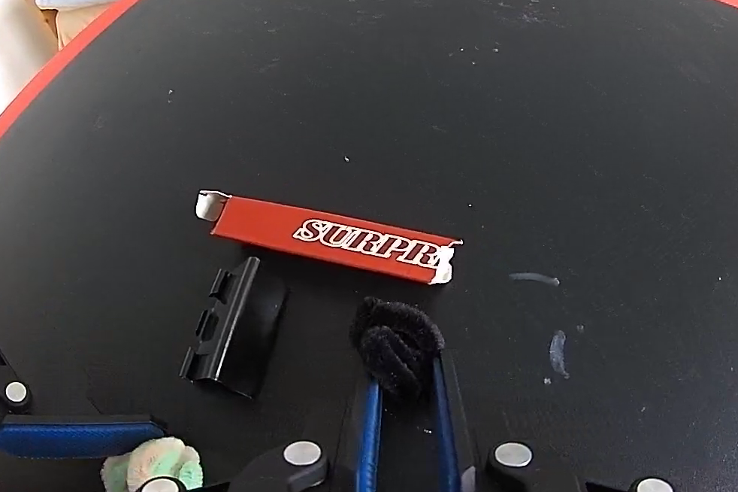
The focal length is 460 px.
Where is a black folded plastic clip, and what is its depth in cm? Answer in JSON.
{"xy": [234, 333], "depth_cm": 12.4}
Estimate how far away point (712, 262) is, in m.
0.134
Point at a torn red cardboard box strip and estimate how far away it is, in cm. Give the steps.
Position in the image: (328, 239)
Edge pixels: (321, 261), (331, 213)
Span in the image = sqrt((331 - 321)**2 + (261 - 213)**2) = 49 px
Physical span ~ 1.5 cm
Depth = focal length * physical span / span in the image = 460 * 1.5 / 49 = 14.1 cm
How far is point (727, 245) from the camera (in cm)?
13.7
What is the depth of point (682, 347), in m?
0.121
